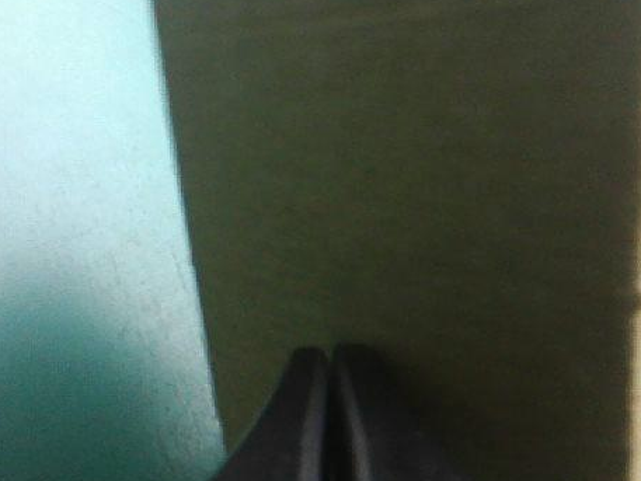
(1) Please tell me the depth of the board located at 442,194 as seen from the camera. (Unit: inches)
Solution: The board located at 442,194 lies at roughly 3.8 in from the camera.
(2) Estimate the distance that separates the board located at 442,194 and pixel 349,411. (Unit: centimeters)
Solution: Between the board located at 442,194 and pixel 349,411, the distance is 3.2 cm.
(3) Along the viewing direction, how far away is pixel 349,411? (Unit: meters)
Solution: The camera is separated from pixel 349,411 by 0.093 m.
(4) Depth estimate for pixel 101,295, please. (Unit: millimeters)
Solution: From the viewpoint of this photo, pixel 101,295 is 398 mm away.
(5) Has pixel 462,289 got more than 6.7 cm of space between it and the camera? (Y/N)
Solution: Y
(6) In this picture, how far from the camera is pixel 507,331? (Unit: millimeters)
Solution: The distance from the camera to pixel 507,331 is 96 mm.
